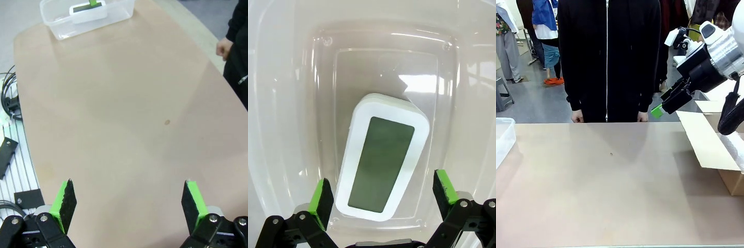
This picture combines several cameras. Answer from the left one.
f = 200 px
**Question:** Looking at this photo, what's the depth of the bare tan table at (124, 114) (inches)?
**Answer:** 20 in.

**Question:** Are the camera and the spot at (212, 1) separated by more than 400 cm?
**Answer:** No.

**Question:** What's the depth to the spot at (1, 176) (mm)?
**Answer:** 579 mm.

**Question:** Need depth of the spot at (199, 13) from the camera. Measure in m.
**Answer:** 1.98 m.

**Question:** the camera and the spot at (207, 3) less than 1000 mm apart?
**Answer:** No.

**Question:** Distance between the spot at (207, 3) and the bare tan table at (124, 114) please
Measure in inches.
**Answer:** 98 in.

